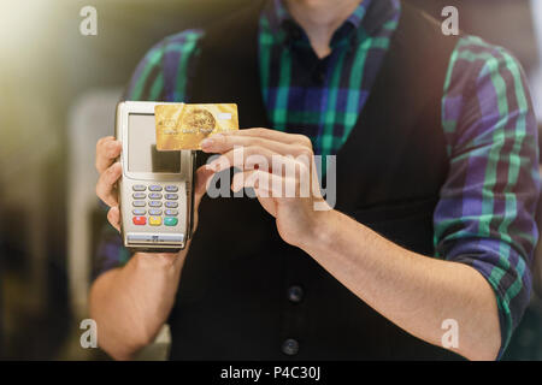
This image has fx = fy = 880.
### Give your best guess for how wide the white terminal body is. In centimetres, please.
8.1 cm

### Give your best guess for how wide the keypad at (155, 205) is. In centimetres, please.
4.8 cm

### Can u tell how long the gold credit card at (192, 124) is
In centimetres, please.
8.5 cm

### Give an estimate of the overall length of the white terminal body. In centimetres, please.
16.3 cm

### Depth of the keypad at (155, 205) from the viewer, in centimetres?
94.1 cm

